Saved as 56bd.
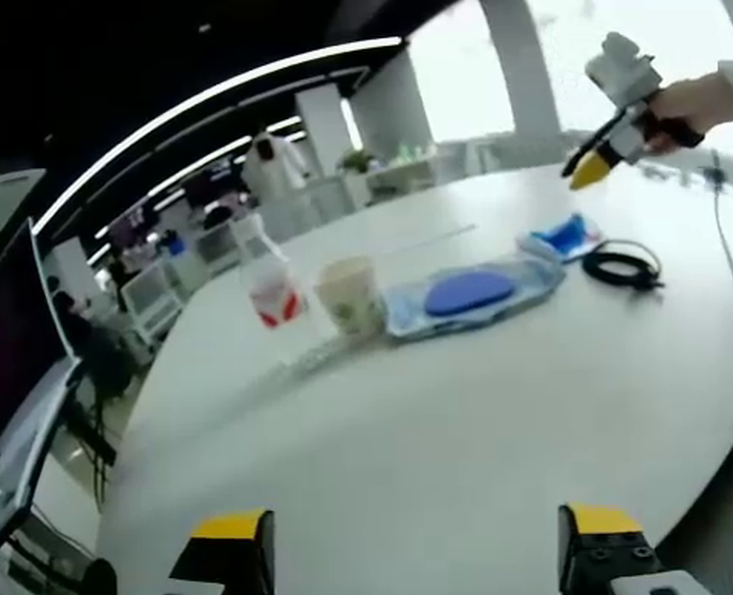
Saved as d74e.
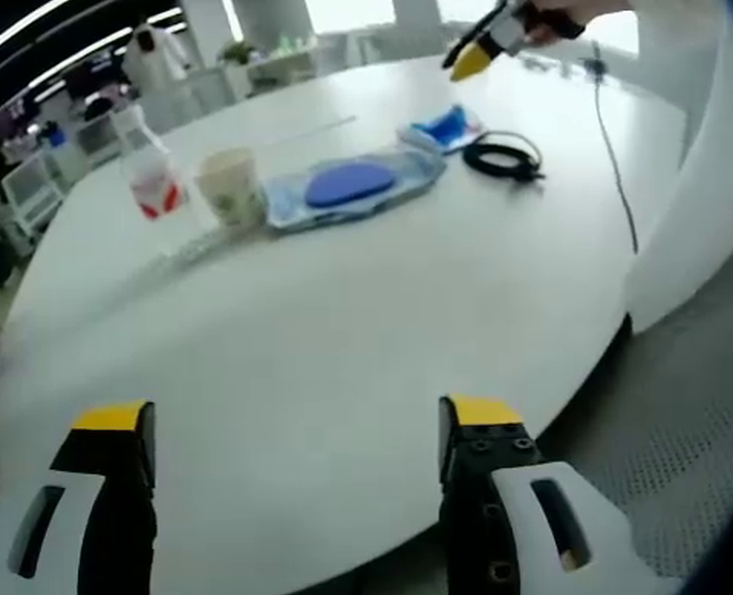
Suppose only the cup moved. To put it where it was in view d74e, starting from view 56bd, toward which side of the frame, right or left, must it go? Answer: left
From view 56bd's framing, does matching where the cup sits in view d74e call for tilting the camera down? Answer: yes
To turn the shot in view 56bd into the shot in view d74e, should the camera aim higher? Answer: no
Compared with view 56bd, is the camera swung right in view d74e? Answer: yes
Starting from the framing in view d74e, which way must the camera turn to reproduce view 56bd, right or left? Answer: left
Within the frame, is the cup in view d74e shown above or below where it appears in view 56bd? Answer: above
